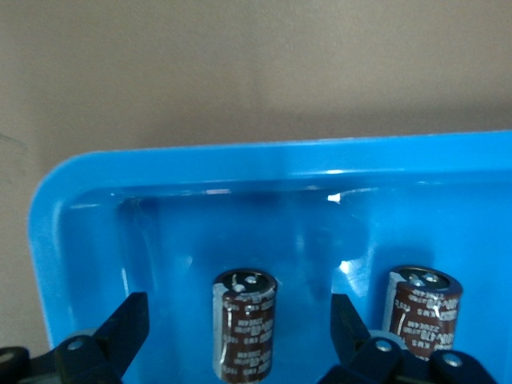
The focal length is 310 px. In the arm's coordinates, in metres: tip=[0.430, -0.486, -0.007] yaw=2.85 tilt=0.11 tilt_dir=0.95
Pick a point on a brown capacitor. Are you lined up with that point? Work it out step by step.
Brown capacitor: pixel (244, 324)
Going straight down, the gripper lands at: (239, 312)
Gap right in the image ≈ 0.005 m
Gap up in the image ≈ 0.012 m, ignoring height (the point only appears below the landing spot because of the viewpoint)
Image right, in the arm's axes = (cos(yaw), sin(yaw)) = (cos(2.85), sin(2.85)) = (-0.958, 0.287)
Image up, in the arm's axes = (-sin(yaw), cos(yaw)) = (-0.287, -0.958)
Move = gap right × image right + gap up × image up = 0.005 × (-0.958, 0.287) + 0.012 × (-0.287, -0.958) = (-0.008, -0.010) m
New position = tip + move = (0.430, -0.486) + (-0.008, -0.010) = (0.422, -0.496) m
Length of the move = √((-0.008)² + (-0.010)²) = 0.013 m
Lined up (within 0.02 m)? 0.013 < 0.02, so yes
